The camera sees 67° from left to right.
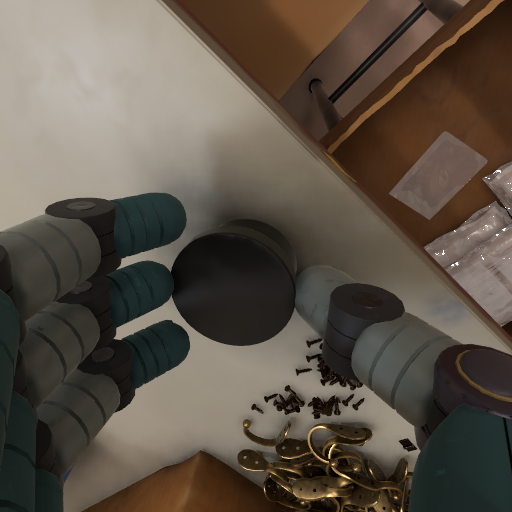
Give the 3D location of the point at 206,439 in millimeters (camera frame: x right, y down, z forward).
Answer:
(-46, 171, 360)

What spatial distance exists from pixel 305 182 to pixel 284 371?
15.2cm

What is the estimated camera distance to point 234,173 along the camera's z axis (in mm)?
210

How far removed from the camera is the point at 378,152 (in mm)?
418

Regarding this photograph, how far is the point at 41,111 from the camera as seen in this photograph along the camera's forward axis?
20.9 centimetres

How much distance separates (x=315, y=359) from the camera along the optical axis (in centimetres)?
27.9

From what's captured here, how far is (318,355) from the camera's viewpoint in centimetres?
27.3

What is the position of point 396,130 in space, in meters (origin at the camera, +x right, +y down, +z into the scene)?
(0.146, -0.131, 0.403)

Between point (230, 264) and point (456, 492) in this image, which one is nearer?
point (456, 492)

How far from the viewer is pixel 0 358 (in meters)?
0.084

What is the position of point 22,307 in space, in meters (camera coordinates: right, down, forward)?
(-0.070, 0.016, 0.117)

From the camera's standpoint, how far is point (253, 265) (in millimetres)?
189

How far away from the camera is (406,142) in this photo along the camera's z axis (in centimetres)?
40.8

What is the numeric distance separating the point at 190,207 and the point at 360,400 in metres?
0.193

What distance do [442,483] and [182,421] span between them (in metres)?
0.294

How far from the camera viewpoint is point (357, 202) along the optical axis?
0.683 ft

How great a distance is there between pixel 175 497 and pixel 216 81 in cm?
34.0

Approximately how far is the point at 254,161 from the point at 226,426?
245mm

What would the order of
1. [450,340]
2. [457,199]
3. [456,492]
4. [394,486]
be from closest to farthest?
1. [456,492]
2. [450,340]
3. [394,486]
4. [457,199]

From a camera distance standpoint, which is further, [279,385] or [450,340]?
[279,385]

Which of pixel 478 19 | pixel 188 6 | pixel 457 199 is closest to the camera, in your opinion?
pixel 478 19

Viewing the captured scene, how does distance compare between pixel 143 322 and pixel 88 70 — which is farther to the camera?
pixel 143 322

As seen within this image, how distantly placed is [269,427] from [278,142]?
0.808 feet
